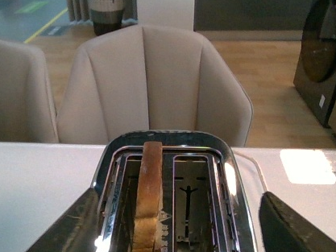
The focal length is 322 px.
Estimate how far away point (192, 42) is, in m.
0.861
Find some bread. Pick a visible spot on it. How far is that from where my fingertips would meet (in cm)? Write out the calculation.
Where the fingertips would meet: pixel (176, 201), depth ~ 10.0 cm
Bread: pixel (148, 202), depth ~ 26.6 cm
Ahead = object depth - fingertip depth = 26.6 - 10.0 = 16.6 cm
Right of the fingertips ~ -1.0 cm
Down from the fingertips ~ 3.8 cm
Total distance = sqrt(ahead**2 + right**2 + down**2) = sqrt(16.6**2 + (-1.0)**2 + 3.8**2) = 17.1 cm
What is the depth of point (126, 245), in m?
0.289
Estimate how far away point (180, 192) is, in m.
0.392
